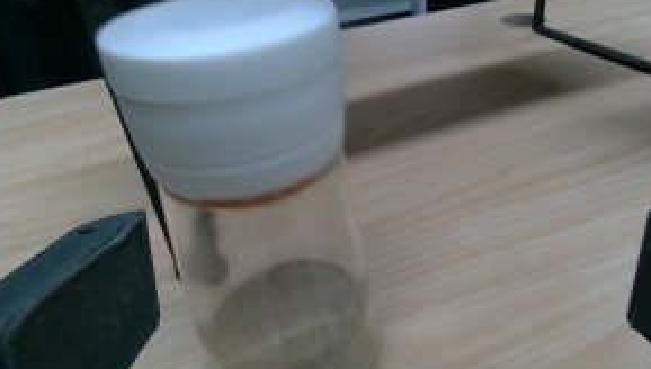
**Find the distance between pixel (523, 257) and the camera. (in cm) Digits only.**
20.2

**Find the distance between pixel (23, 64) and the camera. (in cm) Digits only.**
130.8

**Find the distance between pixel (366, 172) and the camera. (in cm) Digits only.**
26.9

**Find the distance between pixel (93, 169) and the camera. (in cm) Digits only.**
28.4

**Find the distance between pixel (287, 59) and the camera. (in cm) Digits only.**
8.6

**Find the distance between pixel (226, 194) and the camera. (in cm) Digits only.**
9.6

